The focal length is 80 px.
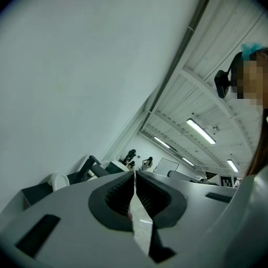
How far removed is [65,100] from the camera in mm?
170

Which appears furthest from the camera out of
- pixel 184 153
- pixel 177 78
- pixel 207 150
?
pixel 184 153

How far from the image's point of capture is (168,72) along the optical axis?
4.246 feet

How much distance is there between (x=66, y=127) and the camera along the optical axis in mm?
230

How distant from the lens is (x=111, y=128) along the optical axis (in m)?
0.65

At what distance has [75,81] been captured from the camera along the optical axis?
16.1 centimetres

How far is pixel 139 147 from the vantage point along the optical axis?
16.219ft

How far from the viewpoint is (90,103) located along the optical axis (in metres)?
0.27

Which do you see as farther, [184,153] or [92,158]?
[184,153]

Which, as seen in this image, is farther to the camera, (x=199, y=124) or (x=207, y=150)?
(x=207, y=150)

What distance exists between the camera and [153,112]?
2.72 m

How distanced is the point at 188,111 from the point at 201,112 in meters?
0.37

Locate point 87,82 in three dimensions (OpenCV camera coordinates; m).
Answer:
(-0.143, -0.159, 0.198)

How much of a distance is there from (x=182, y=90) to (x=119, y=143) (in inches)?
89.79

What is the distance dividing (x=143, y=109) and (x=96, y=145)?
241.3 centimetres

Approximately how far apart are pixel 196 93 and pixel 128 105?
1676 millimetres

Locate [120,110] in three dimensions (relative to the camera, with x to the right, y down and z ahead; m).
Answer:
(-0.102, -0.178, 0.583)
